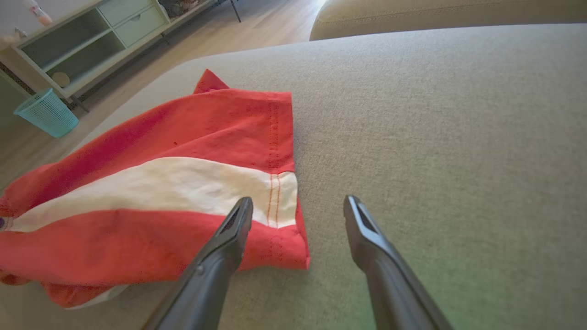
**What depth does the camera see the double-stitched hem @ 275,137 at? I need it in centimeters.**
approximately 17cm

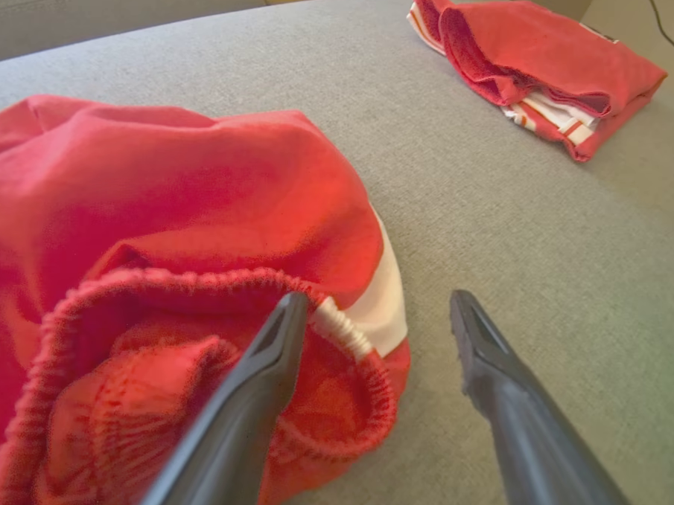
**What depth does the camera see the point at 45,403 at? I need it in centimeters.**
approximately 8cm

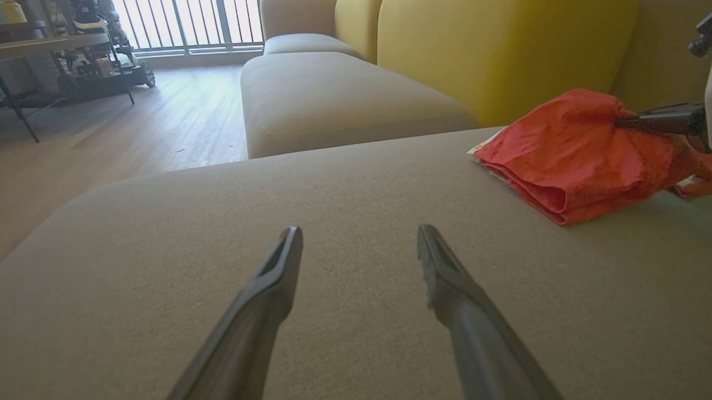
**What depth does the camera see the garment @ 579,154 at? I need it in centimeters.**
approximately 31cm

